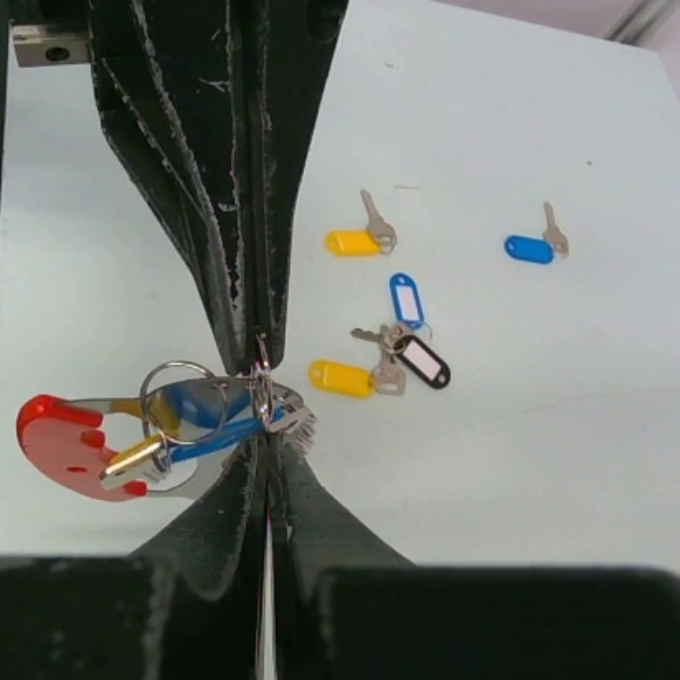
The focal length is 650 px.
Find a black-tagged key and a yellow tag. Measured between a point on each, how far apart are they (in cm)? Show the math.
Black-tagged key: at (418, 358), depth ≈ 46.2 cm
Yellow tag: at (334, 377), depth ≈ 43.9 cm
Offset across the image ≈ 6.4 cm
Depth offset = 46.2 − 43.9 = 2.3 cm
Straight-line distance = √(offset across the image² + depth offset²) = √(6.4² + 2.3²) = 6.8 cm
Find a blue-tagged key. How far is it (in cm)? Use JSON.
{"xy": [403, 286], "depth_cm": 49.1}
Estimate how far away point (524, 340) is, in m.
0.51
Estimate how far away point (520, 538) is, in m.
0.44
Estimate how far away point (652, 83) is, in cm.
70.2
